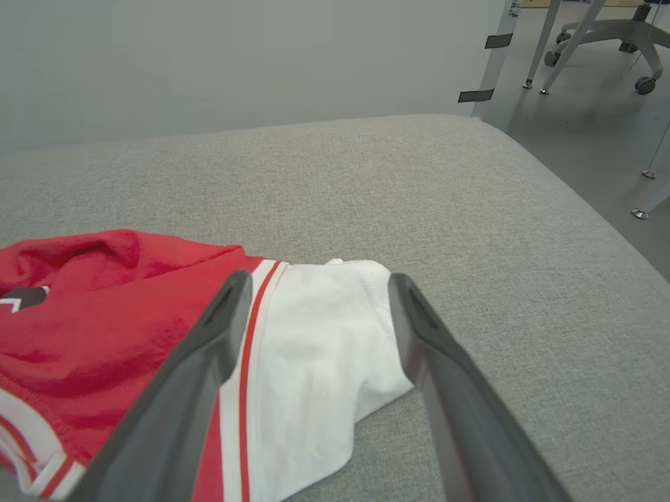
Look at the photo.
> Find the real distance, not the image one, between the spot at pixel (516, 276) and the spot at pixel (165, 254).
238 millimeters
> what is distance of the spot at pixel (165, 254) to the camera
202 millimeters
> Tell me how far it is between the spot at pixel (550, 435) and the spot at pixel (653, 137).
1452 millimeters
